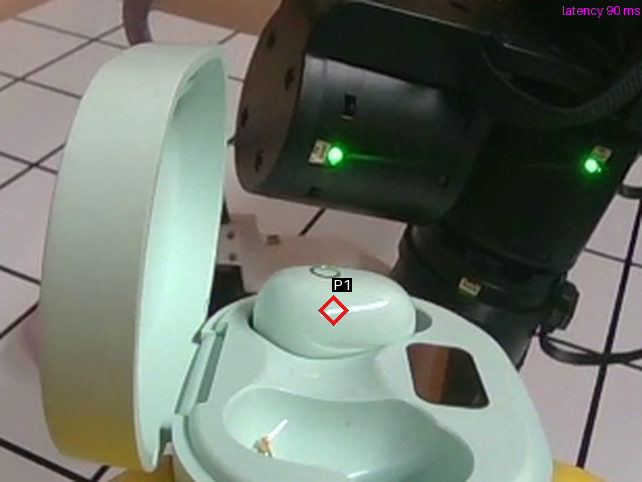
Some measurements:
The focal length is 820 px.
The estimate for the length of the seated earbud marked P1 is 0.020 m.
